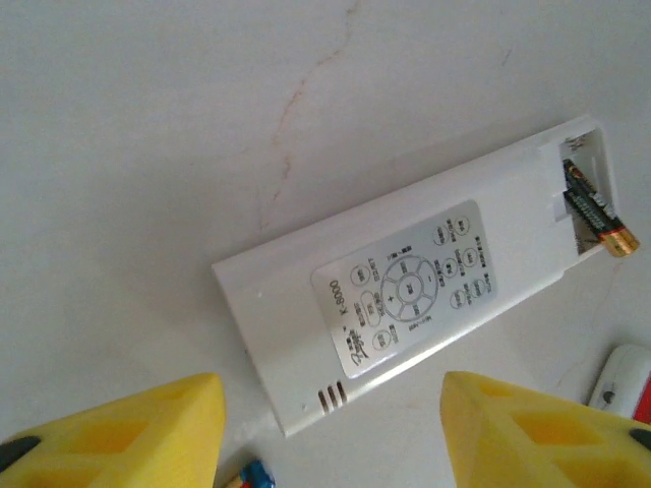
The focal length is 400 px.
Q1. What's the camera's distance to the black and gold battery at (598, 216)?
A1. 151mm

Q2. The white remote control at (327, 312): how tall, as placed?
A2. 17mm

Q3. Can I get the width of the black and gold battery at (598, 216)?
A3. 11mm

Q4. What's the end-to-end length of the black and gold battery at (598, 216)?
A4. 40mm

